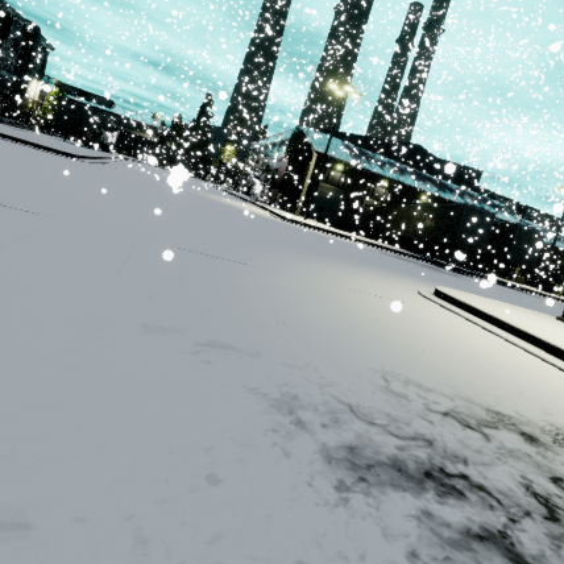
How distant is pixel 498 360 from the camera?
5679mm

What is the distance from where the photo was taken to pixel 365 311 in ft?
20.9

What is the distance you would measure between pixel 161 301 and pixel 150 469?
2.37 m

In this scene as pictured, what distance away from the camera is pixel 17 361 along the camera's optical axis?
8.23ft

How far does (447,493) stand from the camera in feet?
7.50

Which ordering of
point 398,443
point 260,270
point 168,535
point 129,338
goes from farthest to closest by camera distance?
point 260,270
point 129,338
point 398,443
point 168,535

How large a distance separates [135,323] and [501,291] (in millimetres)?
22249

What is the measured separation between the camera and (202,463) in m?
2.07

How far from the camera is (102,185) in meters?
13.8

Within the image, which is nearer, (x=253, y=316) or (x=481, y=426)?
(x=481, y=426)

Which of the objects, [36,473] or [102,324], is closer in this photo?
[36,473]

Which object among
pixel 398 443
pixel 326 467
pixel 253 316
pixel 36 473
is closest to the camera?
pixel 36 473

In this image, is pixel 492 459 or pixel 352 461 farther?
pixel 492 459

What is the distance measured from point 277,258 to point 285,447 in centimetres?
692

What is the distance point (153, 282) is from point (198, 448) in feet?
9.25

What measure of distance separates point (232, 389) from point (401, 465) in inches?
44.5

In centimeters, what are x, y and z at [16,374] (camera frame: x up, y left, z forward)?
(-45, 131, 238)

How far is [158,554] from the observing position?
1568 millimetres

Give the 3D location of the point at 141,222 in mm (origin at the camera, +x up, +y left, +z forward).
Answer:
(1225, 2706, 8707)

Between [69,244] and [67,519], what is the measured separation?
4.27 metres

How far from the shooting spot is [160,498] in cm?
181

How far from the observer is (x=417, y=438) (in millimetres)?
2832

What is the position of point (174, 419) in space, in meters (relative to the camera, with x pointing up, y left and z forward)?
(-0.70, 0.53, 2.35)
